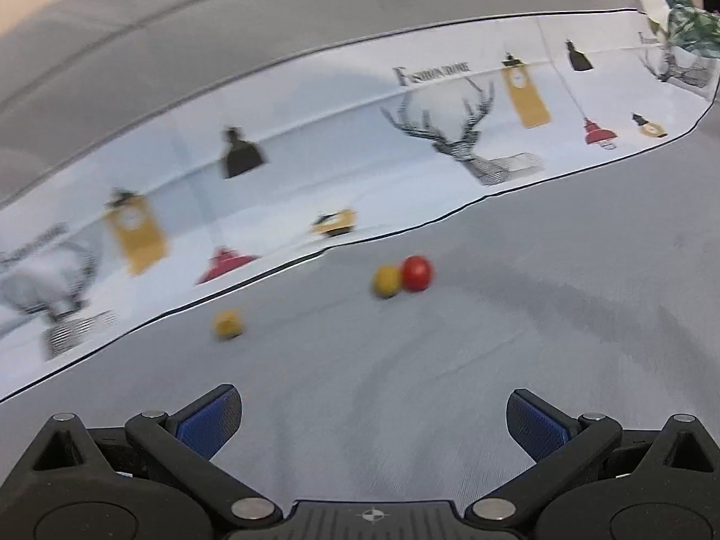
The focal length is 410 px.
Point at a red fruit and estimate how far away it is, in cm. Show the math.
Position in the image: (416, 271)
Edge pixels: (417, 256), (417, 291)
Span in the image = 291 - 256 = 35 px
Real span: about 3.3 cm
Depth = focal length * real span / span in the image = 410 * 3.3 / 35 = 38.7 cm
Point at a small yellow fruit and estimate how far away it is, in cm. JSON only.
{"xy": [386, 281], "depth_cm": 37.5}
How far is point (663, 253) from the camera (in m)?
0.346
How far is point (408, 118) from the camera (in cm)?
53.1
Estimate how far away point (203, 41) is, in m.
0.409
